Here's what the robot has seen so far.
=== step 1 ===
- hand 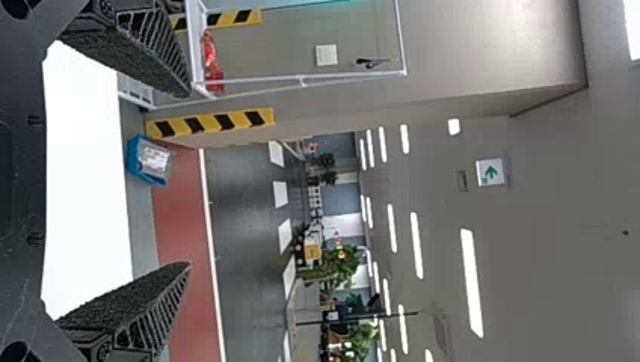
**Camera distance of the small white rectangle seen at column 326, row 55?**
197 cm

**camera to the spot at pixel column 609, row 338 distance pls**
200 cm

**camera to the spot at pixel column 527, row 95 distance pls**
208 cm

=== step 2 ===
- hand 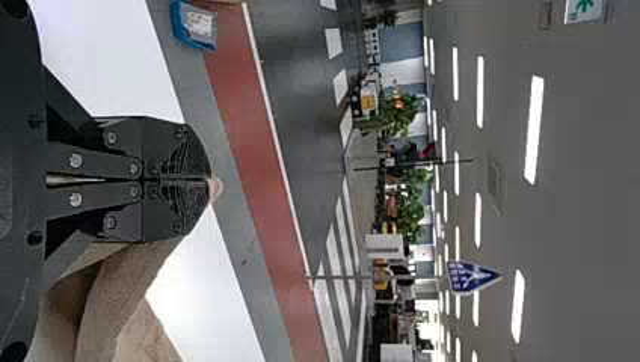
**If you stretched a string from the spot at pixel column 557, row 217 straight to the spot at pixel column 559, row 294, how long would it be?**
86 cm

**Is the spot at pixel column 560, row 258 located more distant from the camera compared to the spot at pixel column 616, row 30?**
yes

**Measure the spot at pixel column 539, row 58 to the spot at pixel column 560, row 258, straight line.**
214 cm

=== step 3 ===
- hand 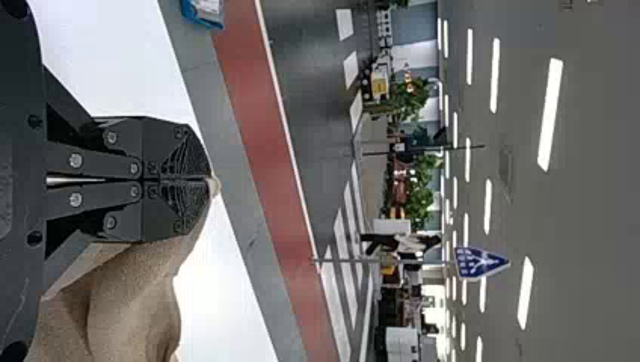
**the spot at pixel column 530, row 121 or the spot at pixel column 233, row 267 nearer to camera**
the spot at pixel column 233, row 267

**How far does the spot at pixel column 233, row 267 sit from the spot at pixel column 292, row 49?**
338 cm

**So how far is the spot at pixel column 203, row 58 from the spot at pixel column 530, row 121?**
414 cm

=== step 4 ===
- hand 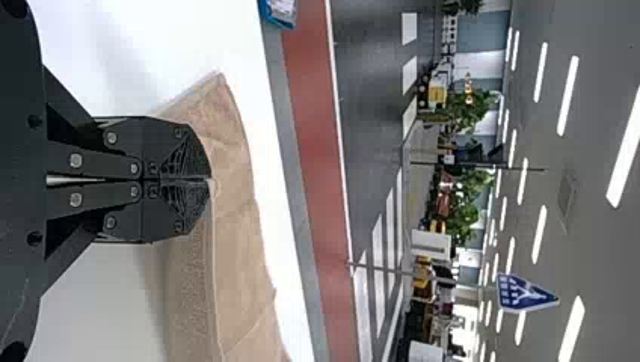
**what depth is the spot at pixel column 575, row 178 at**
469 cm

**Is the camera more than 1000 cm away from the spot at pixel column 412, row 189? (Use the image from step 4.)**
no

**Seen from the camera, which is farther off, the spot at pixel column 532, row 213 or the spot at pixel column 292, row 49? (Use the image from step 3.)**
the spot at pixel column 532, row 213

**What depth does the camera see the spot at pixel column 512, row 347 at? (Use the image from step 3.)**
557 cm

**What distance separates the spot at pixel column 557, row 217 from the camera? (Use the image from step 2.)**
337 cm

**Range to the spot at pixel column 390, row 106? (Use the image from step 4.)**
541 cm

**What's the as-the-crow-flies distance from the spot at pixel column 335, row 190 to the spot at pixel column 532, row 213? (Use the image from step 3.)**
274 cm

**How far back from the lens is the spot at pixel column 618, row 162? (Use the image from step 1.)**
179 cm

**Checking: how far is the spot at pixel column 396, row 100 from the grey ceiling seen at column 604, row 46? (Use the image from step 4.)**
287 cm

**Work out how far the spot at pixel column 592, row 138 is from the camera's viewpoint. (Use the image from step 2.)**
265 cm

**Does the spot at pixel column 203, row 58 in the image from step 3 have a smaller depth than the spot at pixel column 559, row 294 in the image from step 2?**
yes

